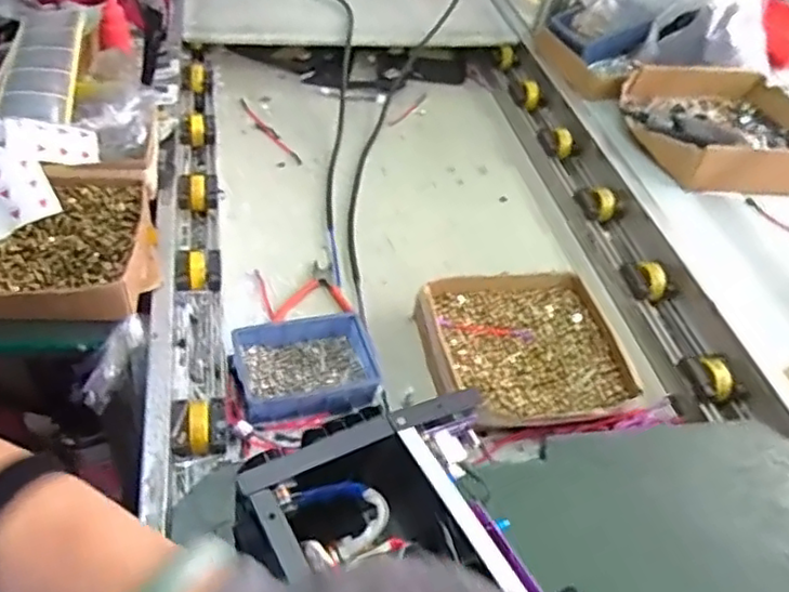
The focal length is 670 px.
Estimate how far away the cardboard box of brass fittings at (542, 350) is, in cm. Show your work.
Endpoints: (425, 359), (630, 360)
Real size ≈ 23.9 cm
Size in the image = √((630 − 425)² + (360 − 359)²) = 205 px
Distance = focal length × real size / size in the image = 670 × 23.9 / 205 = 78.1 cm
